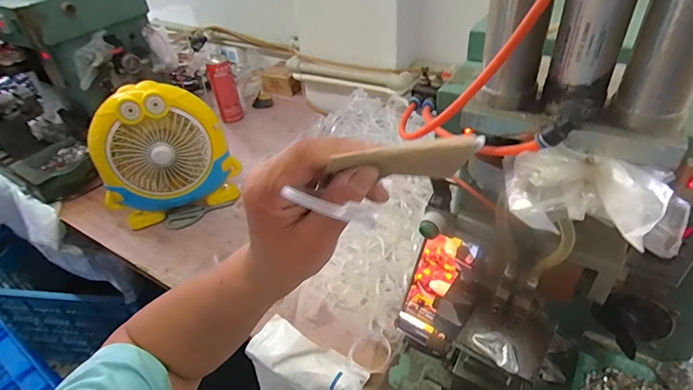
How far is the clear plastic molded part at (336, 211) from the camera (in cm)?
18.4
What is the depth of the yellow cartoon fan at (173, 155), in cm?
81.3
